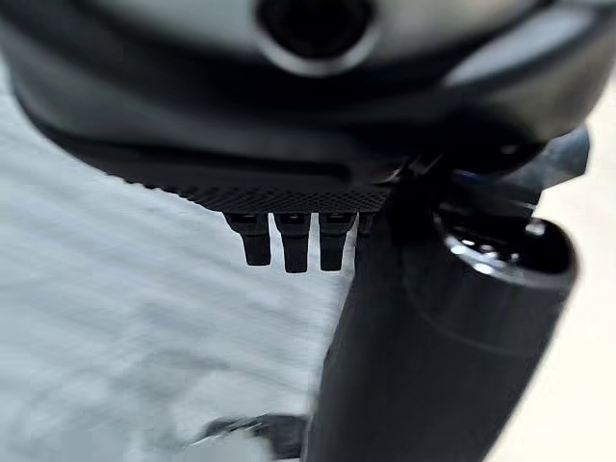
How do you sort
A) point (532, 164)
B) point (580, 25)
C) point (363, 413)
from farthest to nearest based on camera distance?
point (363, 413) > point (532, 164) > point (580, 25)

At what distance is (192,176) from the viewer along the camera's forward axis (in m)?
0.068

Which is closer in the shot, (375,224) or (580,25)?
(580,25)

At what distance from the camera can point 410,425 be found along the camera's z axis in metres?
0.081

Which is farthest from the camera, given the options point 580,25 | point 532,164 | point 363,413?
point 363,413

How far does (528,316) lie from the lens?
6.2cm

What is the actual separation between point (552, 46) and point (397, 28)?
0.025 meters

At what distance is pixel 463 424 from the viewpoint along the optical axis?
74mm

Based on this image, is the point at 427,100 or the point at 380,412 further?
the point at 380,412

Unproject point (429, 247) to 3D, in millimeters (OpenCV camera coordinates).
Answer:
(25, 1, 68)

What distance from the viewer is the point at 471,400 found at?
0.071m

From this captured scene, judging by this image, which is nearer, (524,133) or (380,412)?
(524,133)

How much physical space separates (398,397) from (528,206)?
0.192ft

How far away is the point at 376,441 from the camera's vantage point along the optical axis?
0.089 meters

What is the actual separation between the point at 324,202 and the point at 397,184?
0.071 feet

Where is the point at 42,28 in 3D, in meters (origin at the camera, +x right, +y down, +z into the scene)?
(-0.042, -0.033, 0.043)

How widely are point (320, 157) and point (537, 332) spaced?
61mm

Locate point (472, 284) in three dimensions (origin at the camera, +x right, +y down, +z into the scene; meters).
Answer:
(0.033, 0.009, 0.064)

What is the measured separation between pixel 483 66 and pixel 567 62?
0.014m

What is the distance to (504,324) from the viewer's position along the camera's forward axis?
2.51 inches

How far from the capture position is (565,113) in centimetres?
5.6

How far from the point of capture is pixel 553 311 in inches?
2.41

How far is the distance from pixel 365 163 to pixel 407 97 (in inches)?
0.62
